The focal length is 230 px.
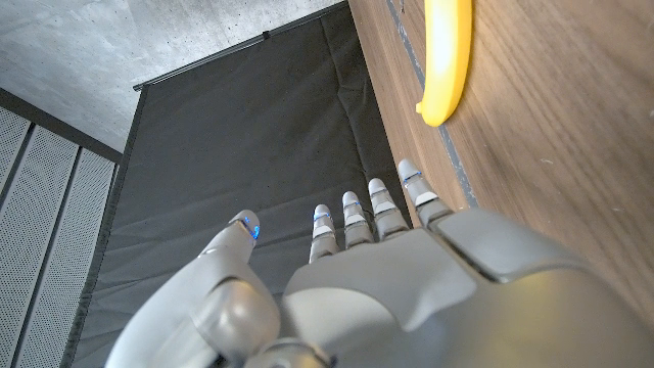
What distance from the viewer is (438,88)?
0.226 meters

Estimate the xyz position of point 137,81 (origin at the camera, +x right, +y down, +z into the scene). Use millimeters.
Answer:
(-886, -479, 1091)

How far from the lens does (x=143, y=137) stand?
0.815 meters

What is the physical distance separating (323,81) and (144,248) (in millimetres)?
685

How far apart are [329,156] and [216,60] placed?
66.9cm

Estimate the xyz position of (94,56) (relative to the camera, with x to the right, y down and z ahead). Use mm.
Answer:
(-968, -521, 968)

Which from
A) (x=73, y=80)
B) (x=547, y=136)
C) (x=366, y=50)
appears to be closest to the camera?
(x=547, y=136)

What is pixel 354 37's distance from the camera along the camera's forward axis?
785 mm

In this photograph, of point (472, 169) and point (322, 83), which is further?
point (322, 83)

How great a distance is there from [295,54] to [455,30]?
735 millimetres

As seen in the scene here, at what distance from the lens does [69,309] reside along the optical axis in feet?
3.611

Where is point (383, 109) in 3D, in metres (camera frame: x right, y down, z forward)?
(0.158, -0.189, 0.583)

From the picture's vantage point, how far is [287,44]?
2.806 feet

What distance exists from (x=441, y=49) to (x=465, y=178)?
127 millimetres

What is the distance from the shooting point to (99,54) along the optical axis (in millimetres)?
964

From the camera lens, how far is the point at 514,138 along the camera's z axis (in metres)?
0.175

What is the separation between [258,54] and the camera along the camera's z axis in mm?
870

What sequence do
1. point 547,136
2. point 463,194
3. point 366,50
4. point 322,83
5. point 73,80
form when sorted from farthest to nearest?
point 73,80 → point 322,83 → point 366,50 → point 463,194 → point 547,136

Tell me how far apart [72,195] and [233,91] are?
3.749ft

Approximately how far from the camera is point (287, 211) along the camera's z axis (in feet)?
1.875

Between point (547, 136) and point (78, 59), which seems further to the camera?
point (78, 59)

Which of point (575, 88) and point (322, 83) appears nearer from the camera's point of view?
point (575, 88)

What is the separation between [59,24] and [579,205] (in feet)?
4.786
